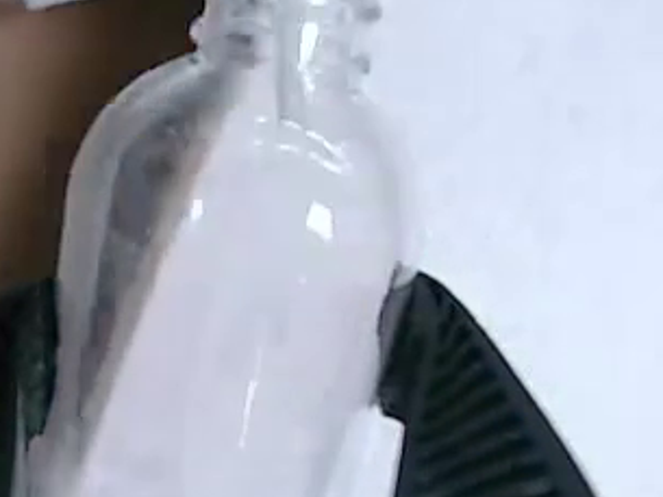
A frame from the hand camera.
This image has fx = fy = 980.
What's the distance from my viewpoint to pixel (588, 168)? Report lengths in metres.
0.266 m
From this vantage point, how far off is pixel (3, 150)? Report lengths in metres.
0.227 m
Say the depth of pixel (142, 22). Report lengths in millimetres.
232 mm
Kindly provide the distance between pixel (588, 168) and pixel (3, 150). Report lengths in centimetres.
14.9 cm
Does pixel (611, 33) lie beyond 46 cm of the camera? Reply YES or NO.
NO
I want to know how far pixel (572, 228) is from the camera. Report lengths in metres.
0.267 m
